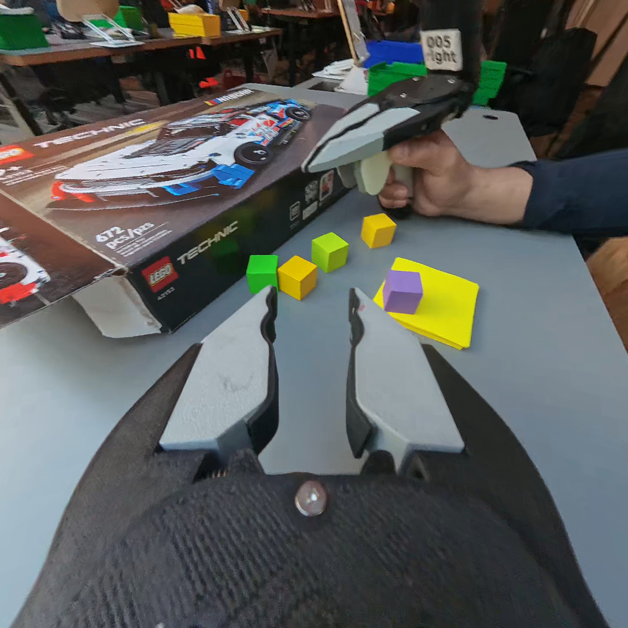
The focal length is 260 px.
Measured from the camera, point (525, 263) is 28.1 cm away.
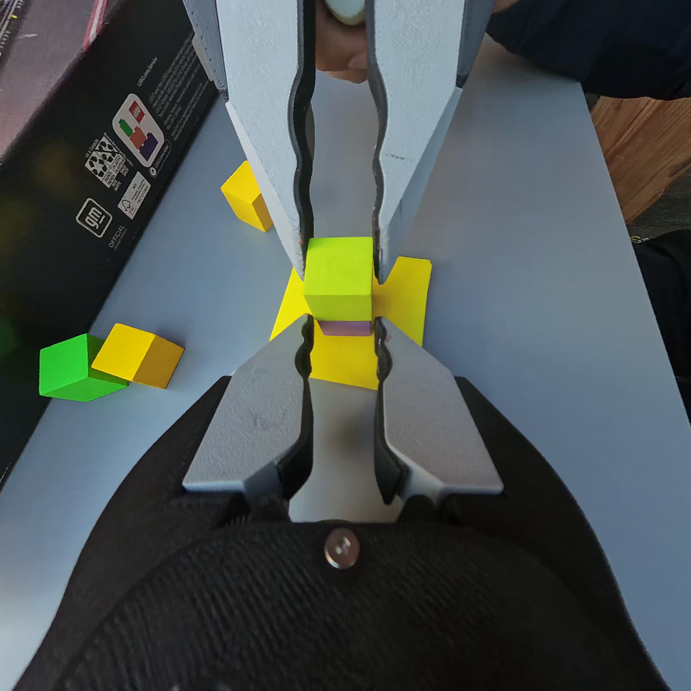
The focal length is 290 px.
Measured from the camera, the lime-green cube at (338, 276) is 10.8 cm away.
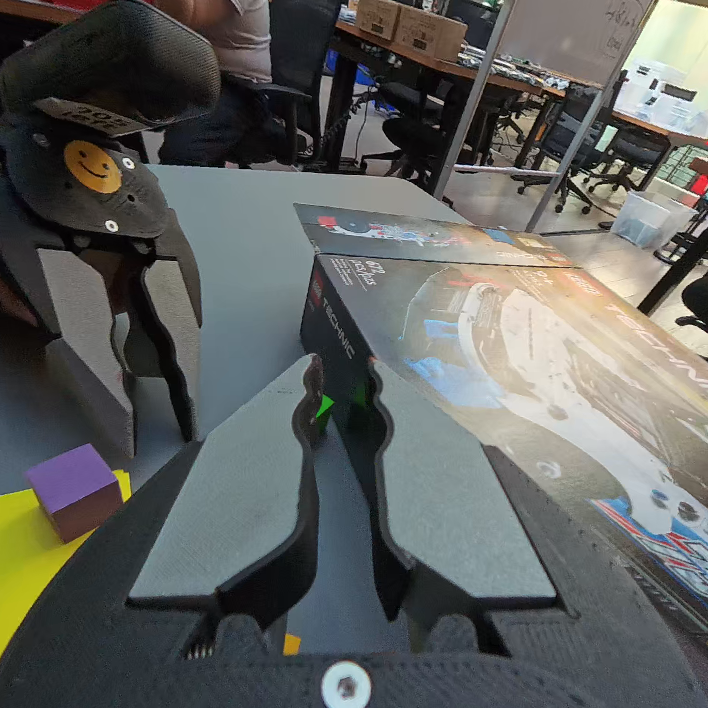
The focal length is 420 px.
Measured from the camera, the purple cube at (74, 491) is 15.6 cm away.
